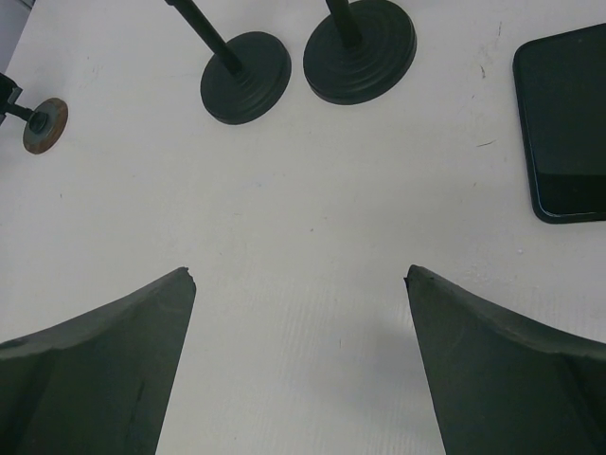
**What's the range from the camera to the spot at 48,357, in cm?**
6.6

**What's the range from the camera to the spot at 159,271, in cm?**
39.6

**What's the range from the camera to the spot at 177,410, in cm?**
34.0

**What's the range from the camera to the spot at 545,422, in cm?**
6.6

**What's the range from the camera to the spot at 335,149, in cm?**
35.0

